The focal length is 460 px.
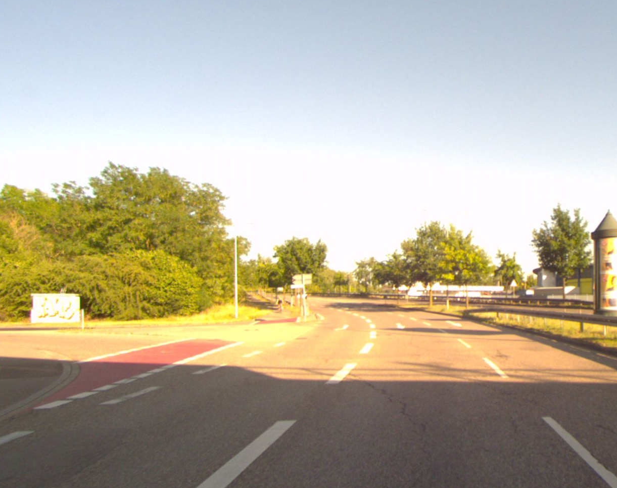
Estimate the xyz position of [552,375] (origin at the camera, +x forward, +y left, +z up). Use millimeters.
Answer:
(8129, -4845, -2597)

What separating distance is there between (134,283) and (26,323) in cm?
686

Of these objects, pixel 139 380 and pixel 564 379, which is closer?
pixel 564 379

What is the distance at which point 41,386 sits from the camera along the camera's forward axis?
37.2 feet

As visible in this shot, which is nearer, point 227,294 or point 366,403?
point 366,403

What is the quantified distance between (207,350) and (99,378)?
5172 millimetres

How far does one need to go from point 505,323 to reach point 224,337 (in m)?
13.7

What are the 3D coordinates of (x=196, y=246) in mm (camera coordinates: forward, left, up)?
(47994, 9645, -542)

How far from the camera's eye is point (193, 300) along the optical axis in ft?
144

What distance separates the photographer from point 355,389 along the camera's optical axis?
868 centimetres

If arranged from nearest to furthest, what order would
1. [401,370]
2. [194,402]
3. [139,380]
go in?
1. [194,402]
2. [401,370]
3. [139,380]

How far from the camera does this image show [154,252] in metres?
48.2

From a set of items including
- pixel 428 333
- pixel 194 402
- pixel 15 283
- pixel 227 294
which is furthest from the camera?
pixel 227 294

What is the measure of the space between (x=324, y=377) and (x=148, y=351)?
8990mm

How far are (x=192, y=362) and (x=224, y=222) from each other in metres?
46.0

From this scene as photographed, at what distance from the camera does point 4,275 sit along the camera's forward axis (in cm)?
3933

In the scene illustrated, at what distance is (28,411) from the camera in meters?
8.88

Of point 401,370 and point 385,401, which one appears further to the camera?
point 401,370

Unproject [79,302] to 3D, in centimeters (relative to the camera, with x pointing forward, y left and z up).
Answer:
(3916, 1583, -457)

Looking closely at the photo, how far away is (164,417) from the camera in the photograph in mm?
7584

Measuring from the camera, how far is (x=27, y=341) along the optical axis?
22.9m

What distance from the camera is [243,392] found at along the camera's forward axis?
30.1 ft

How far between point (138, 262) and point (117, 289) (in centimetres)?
304
